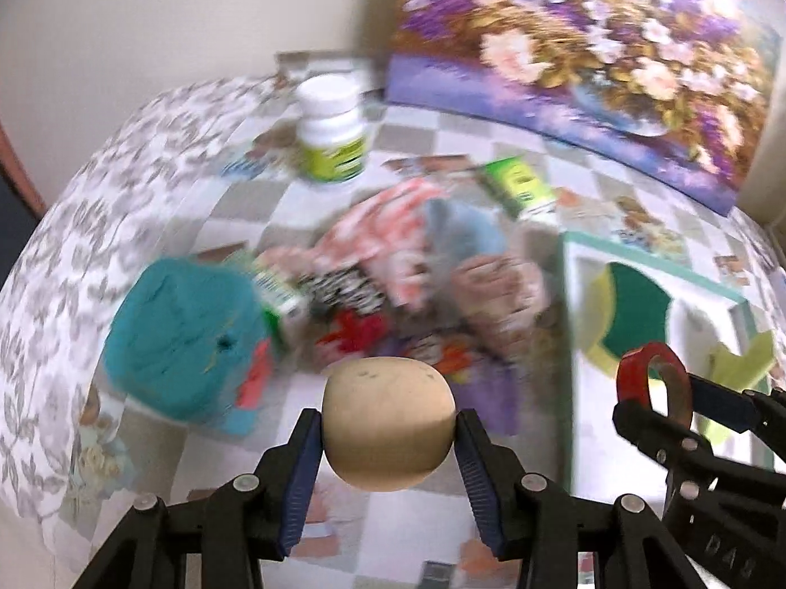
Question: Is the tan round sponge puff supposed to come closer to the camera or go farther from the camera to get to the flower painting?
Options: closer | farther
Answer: farther

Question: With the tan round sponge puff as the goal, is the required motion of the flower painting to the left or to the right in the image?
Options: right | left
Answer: left

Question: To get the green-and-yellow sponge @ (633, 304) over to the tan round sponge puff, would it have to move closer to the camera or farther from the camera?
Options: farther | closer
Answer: closer

